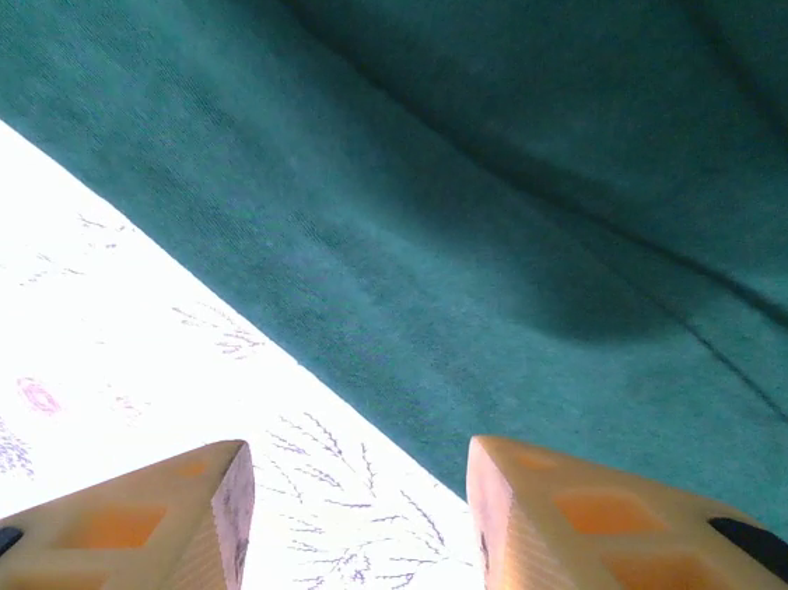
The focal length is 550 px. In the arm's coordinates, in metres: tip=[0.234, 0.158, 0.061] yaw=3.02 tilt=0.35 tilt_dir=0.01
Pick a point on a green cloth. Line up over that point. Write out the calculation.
Green cloth: pixel (476, 157)
Spot straight below the gripper: (422, 318)
Offset right in the image ≈ 0.009 m
Offset up in the image ≈ 0.040 m
Image right, in the arm's axes = (cos(yaw), sin(yaw)) = (cos(3.02), sin(3.02)) = (-0.993, 0.121)
Image up, in the arm's axes = (-sin(yaw), cos(yaw)) = (-0.121, -0.993)
Move = offset right · image right + offset up · image up = 0.009 · (-0.993, 0.121) + 0.040 · (-0.121, -0.993) = (-0.014, -0.039) m
New position = tip + move = (0.234, 0.158) + (-0.014, -0.039) = (0.220, 0.119) m
Distance to move = √((-0.014)² + (-0.039)²) = 0.041 m
Lined up before moving (within 0.02 m)? 0.041 ≥ 0.02, so no
